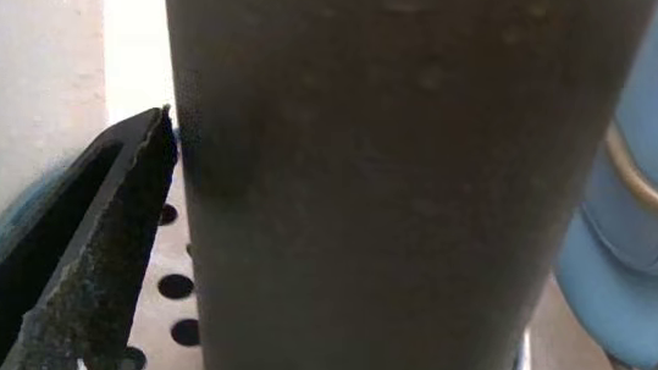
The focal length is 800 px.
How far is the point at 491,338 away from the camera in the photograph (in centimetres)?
12.8

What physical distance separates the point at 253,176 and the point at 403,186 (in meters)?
0.020

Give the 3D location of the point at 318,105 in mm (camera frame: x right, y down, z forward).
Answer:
(-1, -9, 94)

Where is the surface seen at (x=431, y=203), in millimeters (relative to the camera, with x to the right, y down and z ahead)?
(13, 2, 103)

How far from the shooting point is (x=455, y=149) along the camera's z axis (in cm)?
9.7

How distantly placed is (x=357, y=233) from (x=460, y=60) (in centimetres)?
2.9

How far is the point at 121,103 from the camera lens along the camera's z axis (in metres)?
0.331

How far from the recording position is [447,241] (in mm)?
107

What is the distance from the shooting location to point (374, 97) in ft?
0.302

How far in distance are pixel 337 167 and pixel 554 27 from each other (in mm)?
31

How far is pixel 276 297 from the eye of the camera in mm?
118

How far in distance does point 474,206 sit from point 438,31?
2.8cm

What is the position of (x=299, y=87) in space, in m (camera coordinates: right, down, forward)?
(-0.003, -0.012, 0.094)

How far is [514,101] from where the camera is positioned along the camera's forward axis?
0.309ft

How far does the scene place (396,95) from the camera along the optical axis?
9.2 cm

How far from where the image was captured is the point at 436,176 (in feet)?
0.327

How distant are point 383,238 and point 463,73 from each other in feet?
0.089

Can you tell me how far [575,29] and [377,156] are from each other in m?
0.028
